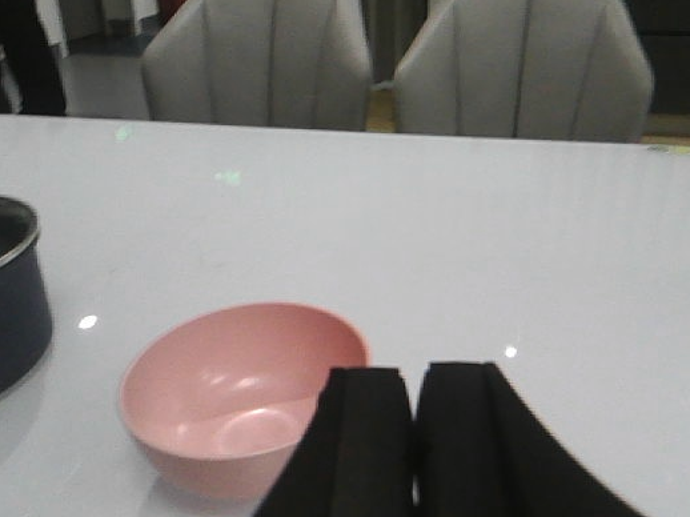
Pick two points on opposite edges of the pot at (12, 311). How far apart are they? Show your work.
Real size ≈ 12.7 cm
Edges: (14, 200), (14, 383)
Size in the image = 383 − 200 = 183 px
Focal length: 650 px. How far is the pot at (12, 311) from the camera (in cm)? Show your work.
Depth = focal length × real size ÷ size in the image = 650 × 12.7 ÷ 183 = 45.1 cm
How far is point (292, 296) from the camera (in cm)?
54.0
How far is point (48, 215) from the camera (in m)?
0.68
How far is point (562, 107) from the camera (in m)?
1.24
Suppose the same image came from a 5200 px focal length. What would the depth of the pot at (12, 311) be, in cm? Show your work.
Depth = focal length × real size ÷ size in the image = 5200 × 12.7 ÷ 183 = 360.9 cm
